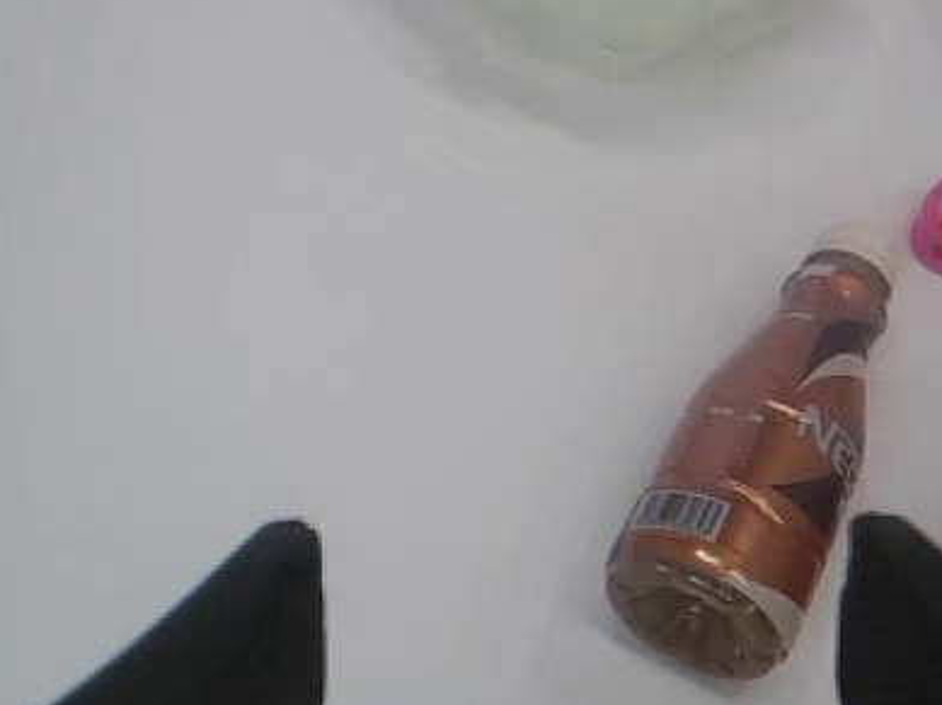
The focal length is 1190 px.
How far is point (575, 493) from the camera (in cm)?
39.7
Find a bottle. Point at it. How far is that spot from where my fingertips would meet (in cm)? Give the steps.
Where the fingertips would meet: at (583, 604), depth ≈ 12.0 cm
Bottle: at (718, 558), depth ≈ 32.2 cm
Ahead = object depth - fingertip depth = 32.2 - 12.0 = 20.2 cm
Right of the fingertips ≈ 4.0 cm
Down from the fingertips ≈ 4.0 cm
Distance = √(ahead² + right² + down²) = √(20.2² + 4.0² + 4.0²) = 21.0 cm
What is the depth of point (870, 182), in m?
0.497
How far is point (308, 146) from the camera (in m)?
0.488
